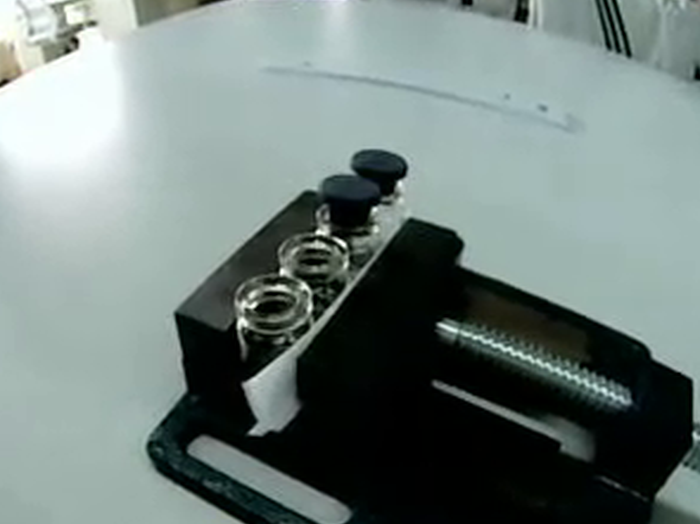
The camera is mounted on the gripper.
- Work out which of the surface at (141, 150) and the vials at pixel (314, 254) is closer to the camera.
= vials at pixel (314, 254)
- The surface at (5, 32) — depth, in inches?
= 139.2
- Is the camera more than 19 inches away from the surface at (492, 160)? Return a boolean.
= false
